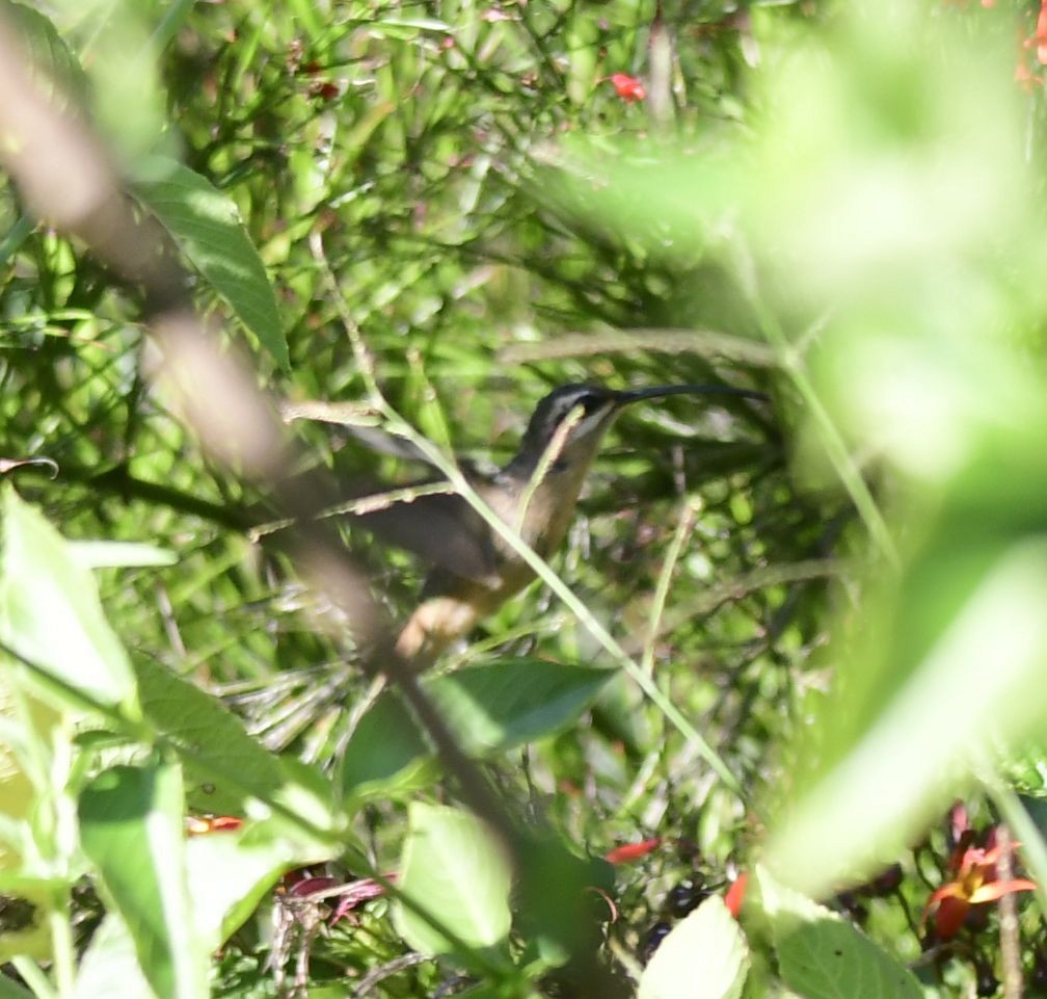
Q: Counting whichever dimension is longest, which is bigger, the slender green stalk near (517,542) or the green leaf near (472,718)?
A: The slender green stalk.
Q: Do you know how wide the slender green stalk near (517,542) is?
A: 3 mm.
